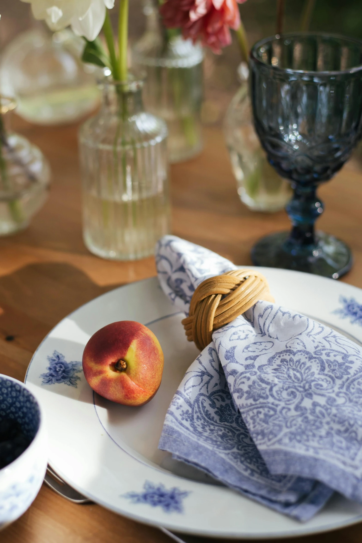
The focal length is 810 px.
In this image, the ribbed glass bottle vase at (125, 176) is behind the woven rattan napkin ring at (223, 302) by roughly 4.9 inches.
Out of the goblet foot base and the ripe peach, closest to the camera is the ripe peach.
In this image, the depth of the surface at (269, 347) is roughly 19.5 inches.
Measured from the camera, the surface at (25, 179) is 27.1 inches away.
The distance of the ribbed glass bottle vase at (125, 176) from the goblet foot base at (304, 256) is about 6.2 inches.
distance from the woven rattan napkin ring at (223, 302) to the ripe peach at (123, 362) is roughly 3.0 inches
